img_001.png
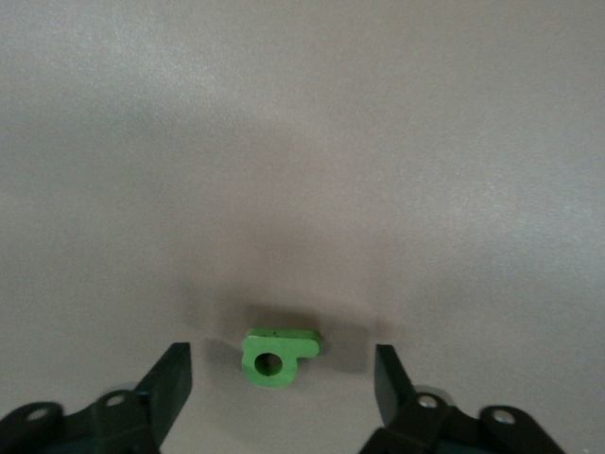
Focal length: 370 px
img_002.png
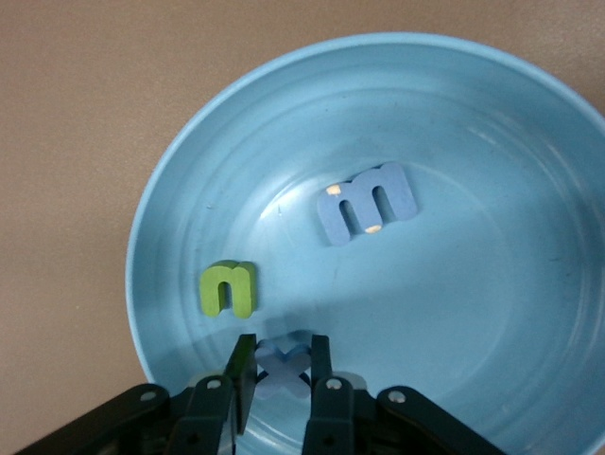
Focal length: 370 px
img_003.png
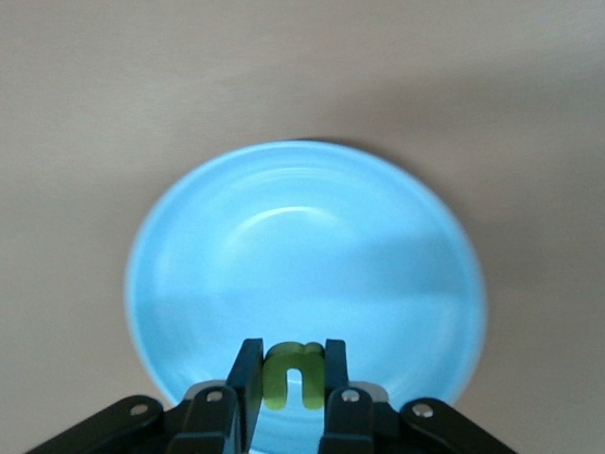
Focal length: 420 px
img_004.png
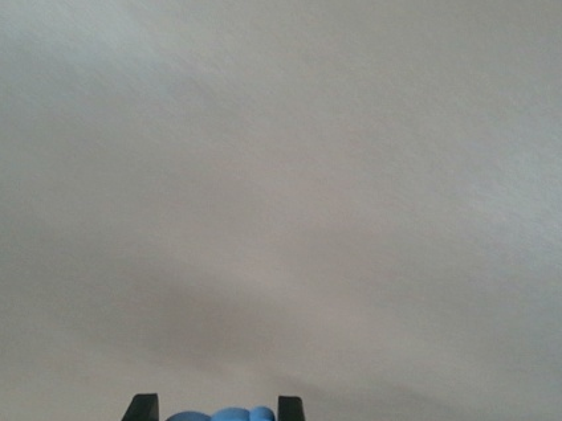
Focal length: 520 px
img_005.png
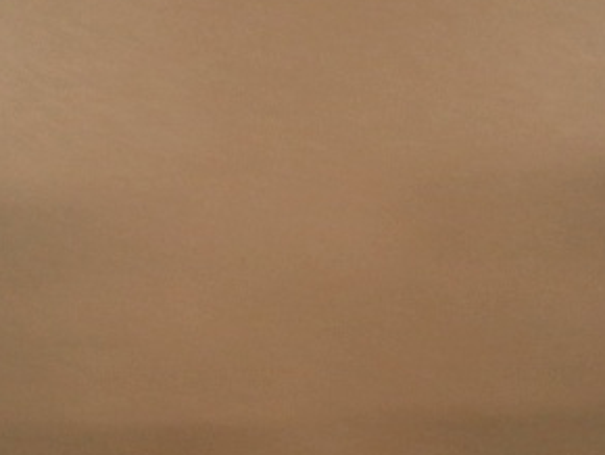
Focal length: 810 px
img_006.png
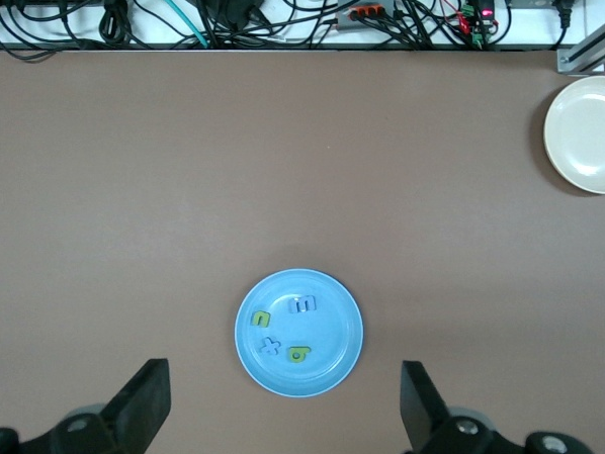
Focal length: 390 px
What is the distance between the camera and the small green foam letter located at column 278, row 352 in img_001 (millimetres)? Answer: 152
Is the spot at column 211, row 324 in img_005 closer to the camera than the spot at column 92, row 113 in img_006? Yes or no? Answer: Yes
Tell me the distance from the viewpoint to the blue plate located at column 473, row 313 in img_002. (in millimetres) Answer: 157
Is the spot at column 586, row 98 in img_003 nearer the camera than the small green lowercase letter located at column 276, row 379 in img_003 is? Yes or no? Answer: No
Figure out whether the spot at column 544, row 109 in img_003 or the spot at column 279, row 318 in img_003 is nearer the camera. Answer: spot at column 544, row 109 in img_003
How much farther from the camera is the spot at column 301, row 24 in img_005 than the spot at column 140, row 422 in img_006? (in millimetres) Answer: 131
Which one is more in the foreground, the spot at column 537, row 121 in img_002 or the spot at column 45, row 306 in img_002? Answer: spot at column 537, row 121 in img_002
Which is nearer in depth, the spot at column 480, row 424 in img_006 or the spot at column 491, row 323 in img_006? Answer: spot at column 480, row 424 in img_006
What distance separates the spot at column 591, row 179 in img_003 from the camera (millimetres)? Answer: 223
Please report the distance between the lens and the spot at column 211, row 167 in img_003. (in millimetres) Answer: 217
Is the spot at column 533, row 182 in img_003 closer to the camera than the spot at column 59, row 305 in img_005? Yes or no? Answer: Yes
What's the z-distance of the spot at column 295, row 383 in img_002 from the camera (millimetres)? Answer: 156
